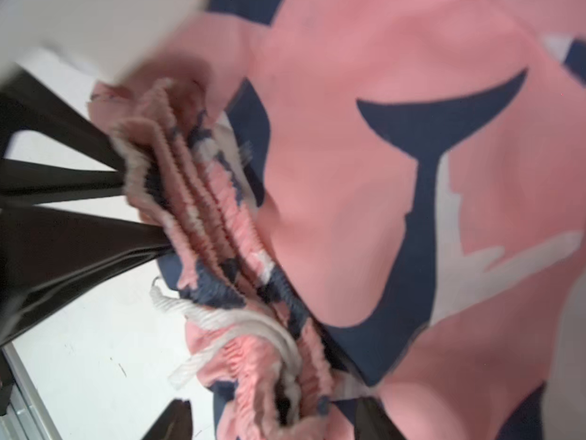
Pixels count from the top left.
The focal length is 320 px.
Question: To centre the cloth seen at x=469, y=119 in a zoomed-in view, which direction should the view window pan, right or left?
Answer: Right.

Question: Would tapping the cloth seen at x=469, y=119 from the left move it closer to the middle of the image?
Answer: No.

